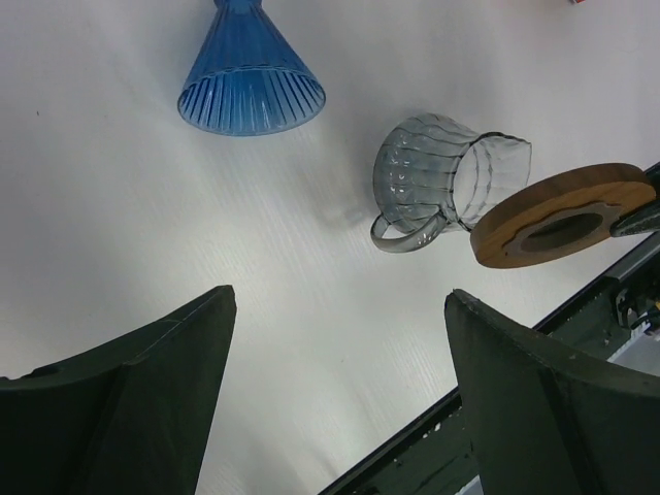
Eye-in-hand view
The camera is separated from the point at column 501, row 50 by 15 in.
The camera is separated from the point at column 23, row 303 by 11 in.
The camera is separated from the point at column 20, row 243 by 10 in.
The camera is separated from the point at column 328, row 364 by 15 in.
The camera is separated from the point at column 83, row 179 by 11 in.
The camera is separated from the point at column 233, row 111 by 11 in.
